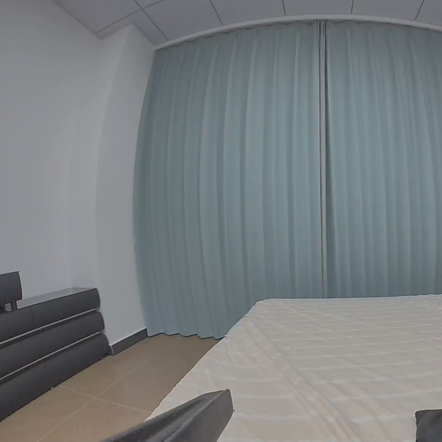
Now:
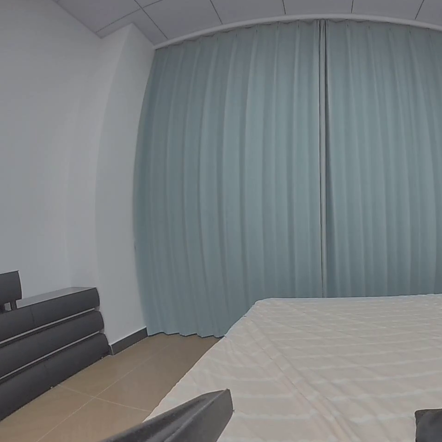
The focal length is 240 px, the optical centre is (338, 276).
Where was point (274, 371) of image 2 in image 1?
[274, 372]
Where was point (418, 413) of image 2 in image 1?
[419, 413]
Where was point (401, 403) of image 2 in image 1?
[401, 403]
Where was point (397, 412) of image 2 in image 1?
[397, 412]
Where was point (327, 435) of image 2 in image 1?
[328, 435]
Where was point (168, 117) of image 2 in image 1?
[168, 118]
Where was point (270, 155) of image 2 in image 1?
[270, 156]
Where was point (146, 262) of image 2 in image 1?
[147, 263]
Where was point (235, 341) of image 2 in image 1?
[236, 342]
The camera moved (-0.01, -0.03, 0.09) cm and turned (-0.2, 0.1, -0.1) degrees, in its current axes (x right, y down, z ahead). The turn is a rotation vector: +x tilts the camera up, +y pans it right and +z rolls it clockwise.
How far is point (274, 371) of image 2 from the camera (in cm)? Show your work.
Match in image 1: (274, 372)
Lens distortion: too large to triangulate
Estimated depth ≈ 63.8 cm
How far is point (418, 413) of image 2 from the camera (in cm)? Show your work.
Match in image 1: (419, 413)
Lens distortion: too large to triangulate
Estimated depth ≈ 45.4 cm
